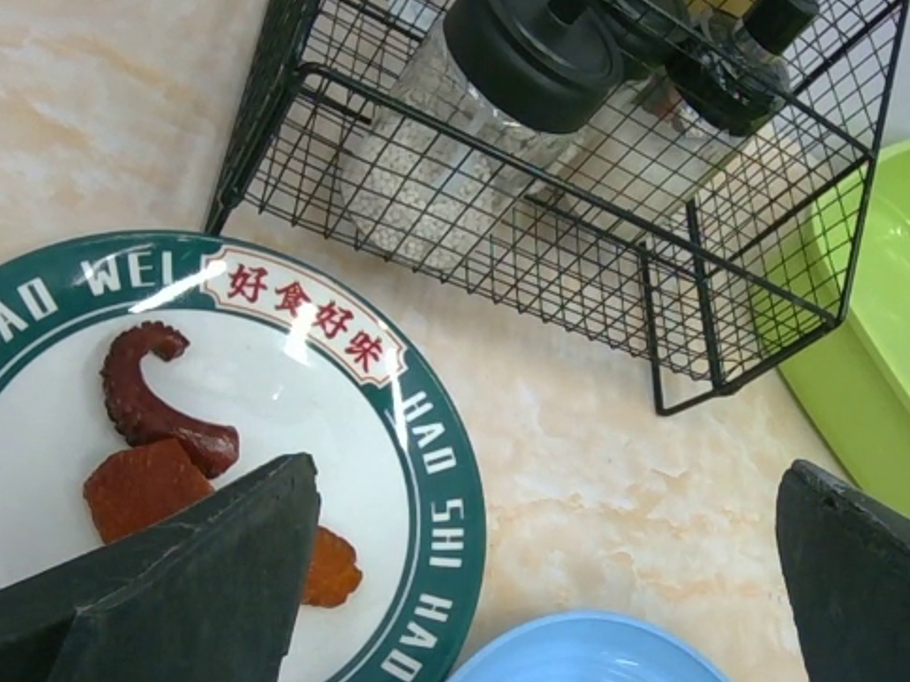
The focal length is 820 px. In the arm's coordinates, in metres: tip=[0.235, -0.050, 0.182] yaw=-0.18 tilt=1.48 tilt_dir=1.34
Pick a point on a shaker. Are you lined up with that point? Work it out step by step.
Shaker: pixel (511, 74)
Where the gripper would land if it went straight down: (248, 678)
Gap right in the image ≈ 0.009 m
Gap up in the image ≈ 0.166 m
Image right, in the arm's axes = (cos(yaw), sin(yaw)) = (cos(-0.18), sin(-0.18)) = (0.984, -0.179)
Image up, in the arm's axes = (-sin(yaw), cos(yaw)) = (0.179, 0.984)
Move = gap right × image right + gap up × image up = 0.009 × (0.984, -0.179) + 0.166 × (0.179, 0.984) = (0.039, 0.162) m
Target = tip + move = (0.235, -0.050) + (0.039, 0.162) = (0.274, 0.112) m
Length of the move = √(0.039² + 0.162²) = 0.167 m
Lined up (within 0.02 m)? 0.167 ≥ 0.02, so no
